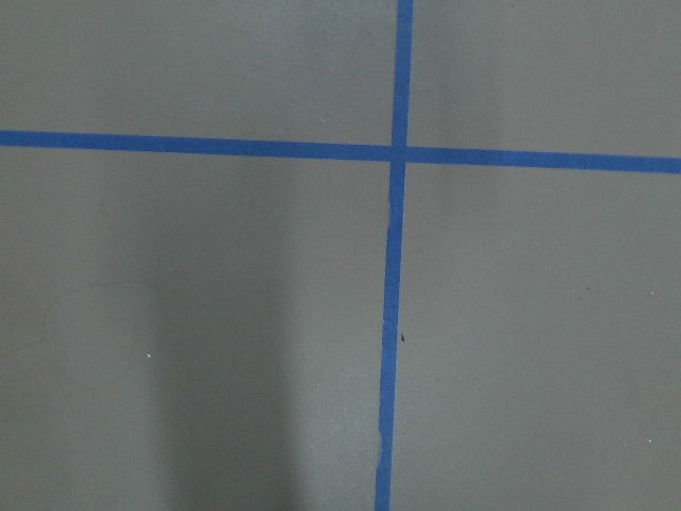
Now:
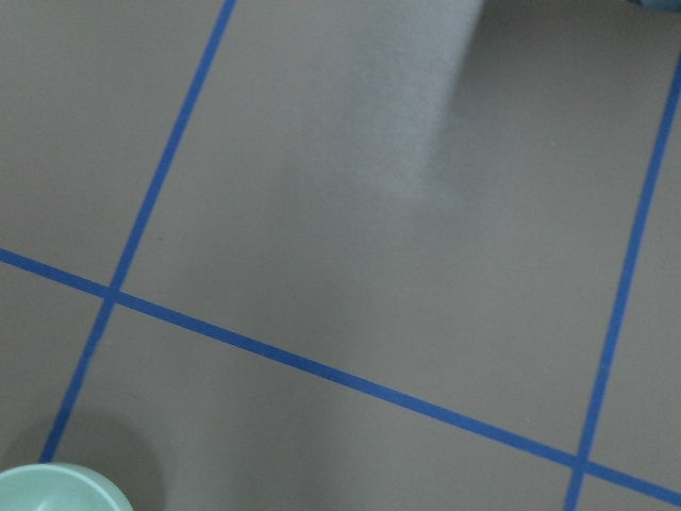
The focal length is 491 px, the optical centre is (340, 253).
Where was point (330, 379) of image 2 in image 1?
[88, 149]
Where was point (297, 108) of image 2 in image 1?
out of view
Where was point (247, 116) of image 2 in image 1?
out of view
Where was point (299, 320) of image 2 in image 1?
[28, 90]
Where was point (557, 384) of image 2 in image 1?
[364, 73]
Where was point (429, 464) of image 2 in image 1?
[235, 213]
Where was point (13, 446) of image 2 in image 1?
out of view
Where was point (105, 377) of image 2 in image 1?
out of view
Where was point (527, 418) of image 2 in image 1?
[337, 125]
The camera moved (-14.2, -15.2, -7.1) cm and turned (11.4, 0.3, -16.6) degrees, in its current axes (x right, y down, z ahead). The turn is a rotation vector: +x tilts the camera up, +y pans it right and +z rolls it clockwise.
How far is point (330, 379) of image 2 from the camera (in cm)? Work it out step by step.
In image 1: (88, 149)
Lens distortion: small
With the camera's turn undone = (88, 149) rotated by (-11.4, -0.3, 16.6) degrees = (119, 181)
Disparity in x = 119 − 330 = -211 px
Pixels from centre = 119 − 340 = -221 px
Depth = (focal length × move right − pixels from centre × move ahead) ÷ disparity = (491 × (-14.2) − (-221) × (-7.1)) ÷ (-211) = (-6972.2 − 1569.1) ÷ (-211) = -8541.3 ÷ (-211) = 40.5 cm
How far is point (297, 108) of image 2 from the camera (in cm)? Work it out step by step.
In image 1: out of view, so can't triangulate
Depth by eye ≈ 43.4 cm
